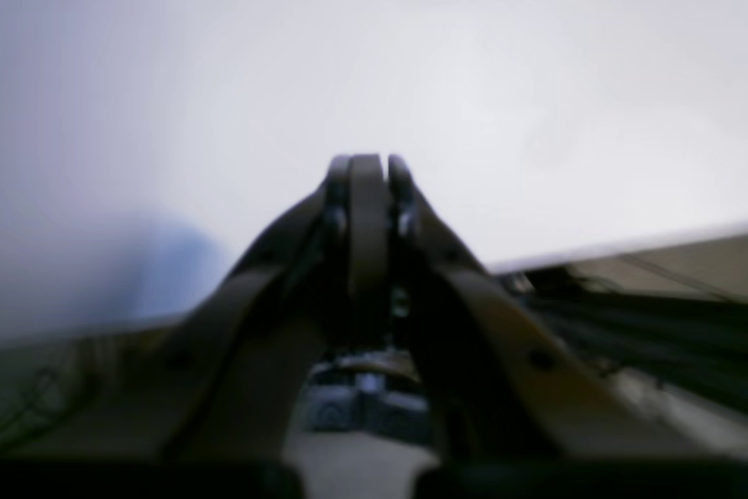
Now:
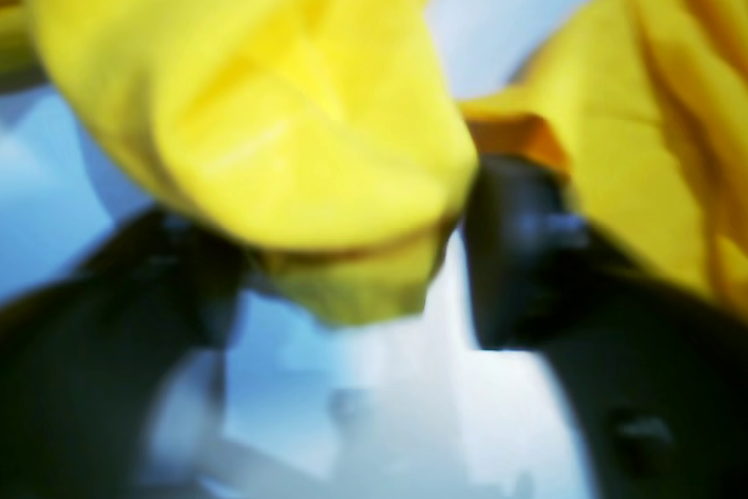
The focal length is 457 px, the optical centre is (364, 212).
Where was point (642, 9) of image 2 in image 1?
out of view
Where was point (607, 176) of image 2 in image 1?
out of view
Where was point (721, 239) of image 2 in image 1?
out of view
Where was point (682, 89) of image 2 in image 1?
out of view
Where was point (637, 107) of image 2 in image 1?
out of view
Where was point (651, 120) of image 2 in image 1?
out of view
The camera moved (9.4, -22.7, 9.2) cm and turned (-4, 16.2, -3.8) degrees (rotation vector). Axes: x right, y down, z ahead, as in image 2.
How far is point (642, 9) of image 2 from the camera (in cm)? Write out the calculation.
In image 1: out of view, so can't triangulate
Depth ≈ 12.8 cm
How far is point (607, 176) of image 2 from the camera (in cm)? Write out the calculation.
In image 1: out of view, so can't triangulate
Depth ≈ 12.5 cm
